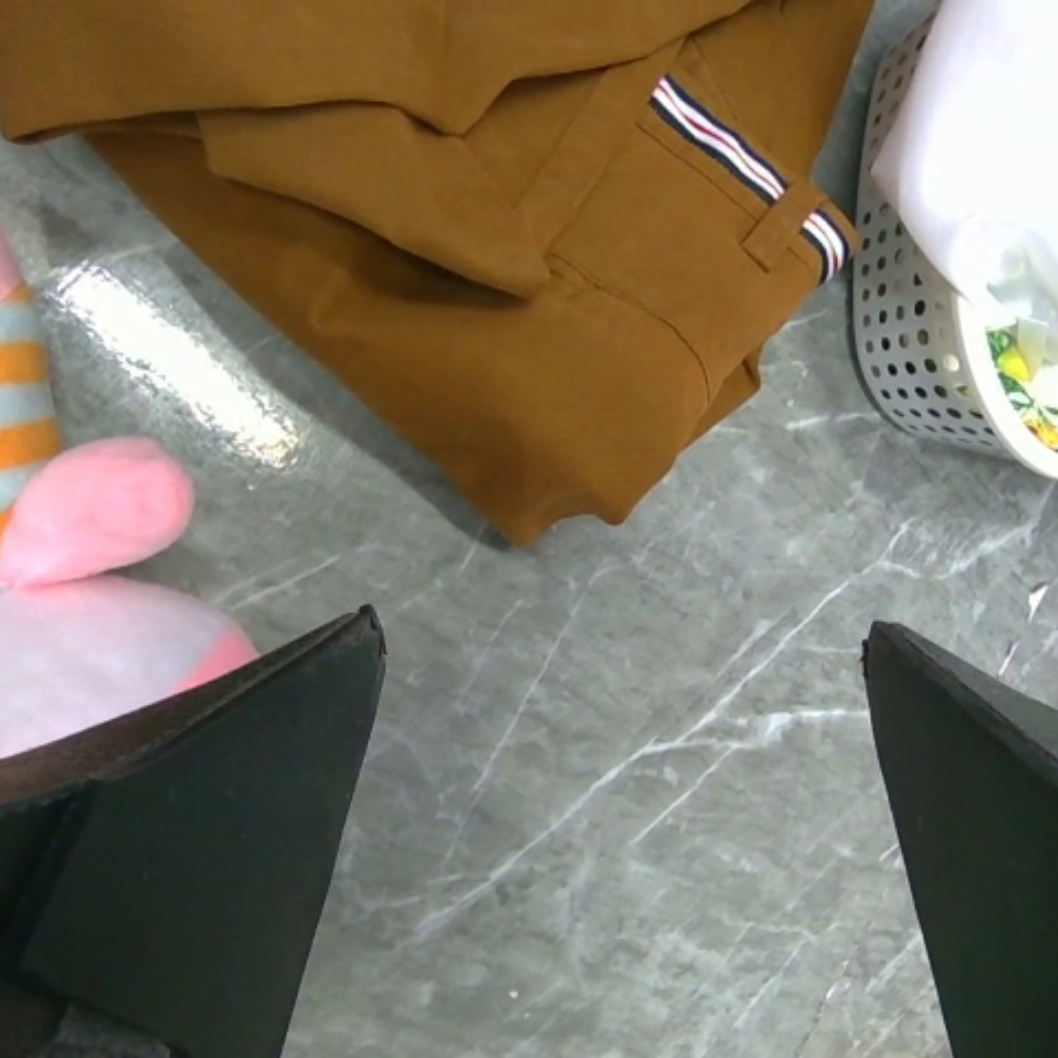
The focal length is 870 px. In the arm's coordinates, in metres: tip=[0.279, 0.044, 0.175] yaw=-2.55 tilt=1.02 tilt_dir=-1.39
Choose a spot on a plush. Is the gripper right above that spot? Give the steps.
Plush: pixel (65, 644)
Spot straight below the gripper: (373, 591)
Error right in the picture ≈ -0.084 m
Error up in the picture ≈ -0.006 m
Picture right, in the arm's axes = (cos(yaw), sin(yaw)) = (cos(-2.55), sin(-2.55)) = (-0.830, -0.558)
Picture up, in the arm's axes = (-sin(yaw), cos(yaw)) = (0.558, -0.830)
Move = error right * picture right + error up * picture up = -0.084 * (-0.830, -0.558) + (-0.006) * (0.558, -0.830) = (0.066, 0.052) m
New position = tip + move = (0.279, 0.044) + (0.066, 0.052) = (0.345, 0.096) m
Distance to move = sqrt(0.066^2 + 0.052^2) = 0.084 m
Lined up (within 0.02 m)? 0.084 >= 0.02, so no
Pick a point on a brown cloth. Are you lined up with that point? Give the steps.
Brown cloth: pixel (563, 236)
Spot straight below the gripper: (373, 591)
Error right in the picture ≈ 0.039 m
Error up in the picture ≈ 0.110 m
Picture right, in the arm's axes = (cos(yaw), sin(yaw)) = (cos(-2.55), sin(-2.55)) = (-0.830, -0.558)
Picture up, in the arm's axes = (-sin(yaw), cos(yaw)) = (0.558, -0.830)
Move = error right * picture right + error up * picture up = 0.039 * (-0.830, -0.558) + 0.110 * (0.558, -0.830) = (0.029, -0.113) m
New position = tip + move = (0.279, 0.044) + (0.029, -0.113) = (0.308, -0.069) m
Distance to move = sqrt(0.029^2 + (-0.113)^2) = 0.117 m
Lined up (within 0.02 m)? 0.117 >= 0.02, so no
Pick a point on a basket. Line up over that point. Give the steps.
Basket: pixel (935, 386)
Spot straight below the gripper: (373, 591)
Error right in the picture ≈ 0.205 m
Error up in the picture ≈ 0.083 m
Picture right, in the arm's axes = (cos(yaw), sin(yaw)) = (cos(-2.55), sin(-2.55)) = (-0.830, -0.558)
Picture up, in the arm's axes = (-sin(yaw), cos(yaw)) = (0.558, -0.830)
Move = error right * picture right + error up * picture up = 0.205 * (-0.830, -0.558) + 0.083 * (0.558, -0.830) = (-0.124, -0.183) m
New position = tip + move = (0.279, 0.044) + (-0.124, -0.183) = (0.155, -0.139) m
Distance to move = sqrt((-0.124)^2 + (-0.183)^2) = 0.221 m
Already lined up (within 0.02 m)? 0.221 >= 0.02, so no
